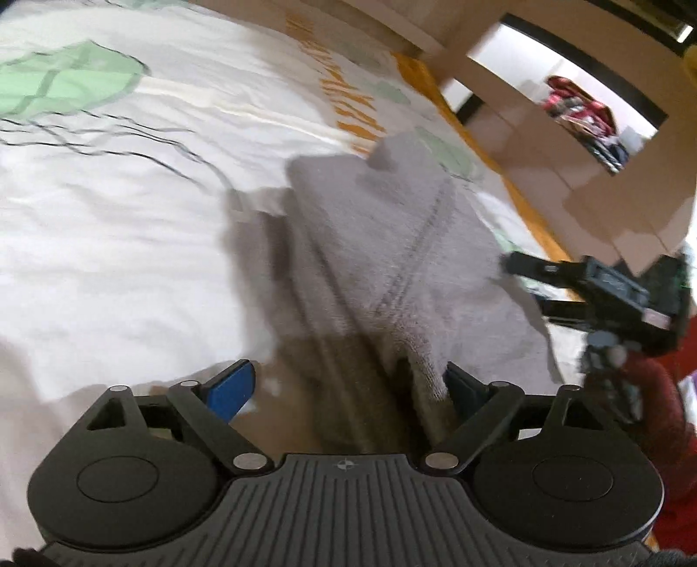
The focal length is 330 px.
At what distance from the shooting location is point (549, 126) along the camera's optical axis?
68.6cm

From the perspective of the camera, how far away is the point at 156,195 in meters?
0.16

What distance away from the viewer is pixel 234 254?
0.553ft

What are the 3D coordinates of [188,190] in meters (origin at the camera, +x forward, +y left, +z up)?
(0.178, 0.097, 0.063)

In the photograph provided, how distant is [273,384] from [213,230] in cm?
9.3

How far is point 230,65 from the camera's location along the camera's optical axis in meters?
0.34

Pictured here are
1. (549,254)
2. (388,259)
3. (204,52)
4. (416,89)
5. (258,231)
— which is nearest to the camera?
(388,259)

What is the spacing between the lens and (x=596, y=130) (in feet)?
3.00

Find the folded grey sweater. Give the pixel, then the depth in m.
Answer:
[392,244], 0.150 m

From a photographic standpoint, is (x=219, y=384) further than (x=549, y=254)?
No

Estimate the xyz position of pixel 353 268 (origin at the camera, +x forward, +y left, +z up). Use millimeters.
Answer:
(134, -4, 10)

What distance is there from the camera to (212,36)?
36.8 centimetres

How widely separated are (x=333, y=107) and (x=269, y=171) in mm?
247

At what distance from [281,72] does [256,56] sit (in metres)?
0.06

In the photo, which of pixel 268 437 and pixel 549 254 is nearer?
pixel 268 437

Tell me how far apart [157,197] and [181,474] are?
0.16 metres

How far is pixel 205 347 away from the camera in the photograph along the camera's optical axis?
131 mm

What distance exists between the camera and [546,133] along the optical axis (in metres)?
0.69
